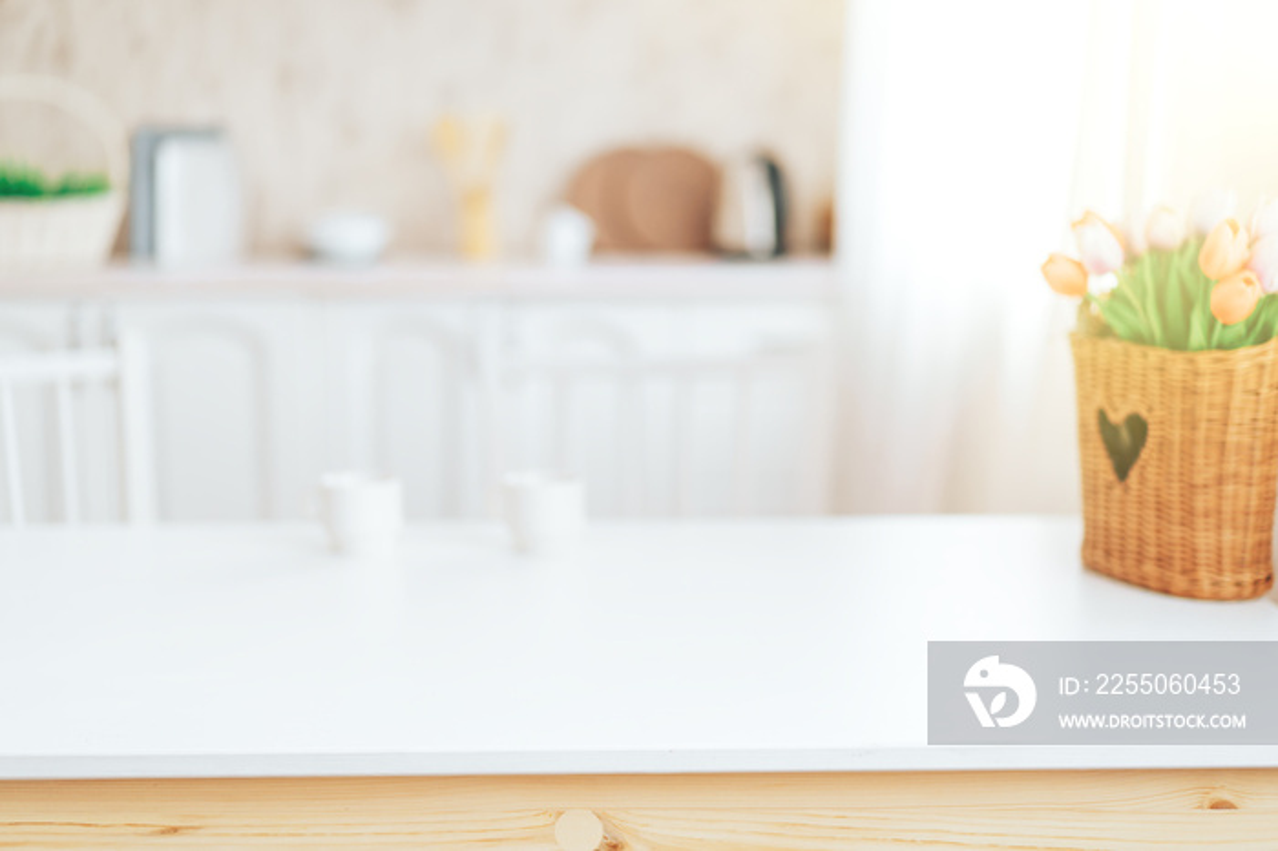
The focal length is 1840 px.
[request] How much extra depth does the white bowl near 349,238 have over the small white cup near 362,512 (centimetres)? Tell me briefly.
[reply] 112 centimeters more distance.
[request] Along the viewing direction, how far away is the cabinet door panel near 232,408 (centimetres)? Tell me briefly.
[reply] 299 centimeters.
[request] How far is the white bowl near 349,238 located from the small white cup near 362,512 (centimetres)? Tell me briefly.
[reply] approx 121 centimeters
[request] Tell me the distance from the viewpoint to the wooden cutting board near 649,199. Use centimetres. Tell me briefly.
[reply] 333 centimeters.
